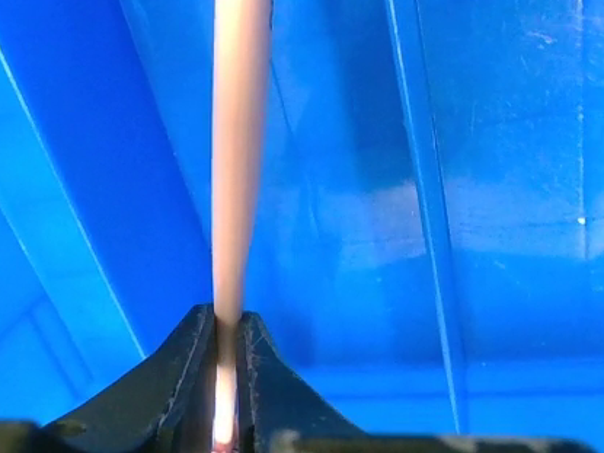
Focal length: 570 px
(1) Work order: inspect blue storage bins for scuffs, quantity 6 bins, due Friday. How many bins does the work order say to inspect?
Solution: 6 bins
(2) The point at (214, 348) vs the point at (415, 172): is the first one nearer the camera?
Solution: Yes.
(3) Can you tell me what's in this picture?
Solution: A dark gripper is holding a long, smooth, peach-coloured object over a bright blue surface with raised ridges and scuff marks.
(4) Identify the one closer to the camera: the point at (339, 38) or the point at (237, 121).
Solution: The point at (237, 121).
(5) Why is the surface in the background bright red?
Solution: It's not red; it's blue.
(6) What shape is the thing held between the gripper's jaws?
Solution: Long, thin and rod-like
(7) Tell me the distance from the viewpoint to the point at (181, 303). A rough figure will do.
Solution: 0.18 m.
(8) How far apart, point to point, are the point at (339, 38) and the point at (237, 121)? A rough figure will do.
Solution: 0.07 m.
